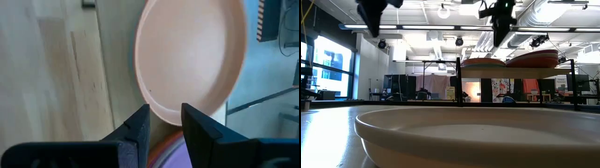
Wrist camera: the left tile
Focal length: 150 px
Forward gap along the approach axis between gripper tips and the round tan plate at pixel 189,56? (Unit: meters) 0.115 meters
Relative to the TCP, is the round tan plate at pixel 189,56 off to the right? yes
